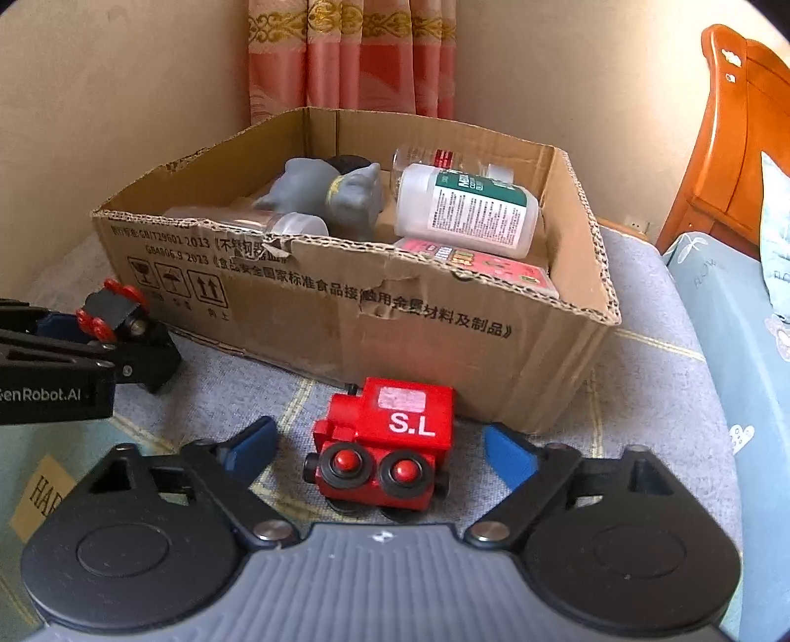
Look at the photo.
Operator: If the camera faces along -z, as in OpenGL, which would have the larger z coordinate, the red train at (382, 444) or the white bottle at (443, 206)?
(A) the white bottle
(B) the red train
Robot: B
Operator: If this image loads line by line from the top down, which of the white bottle at (443, 206) or the red train appears on screen first?
(A) the red train
(B) the white bottle
Robot: B
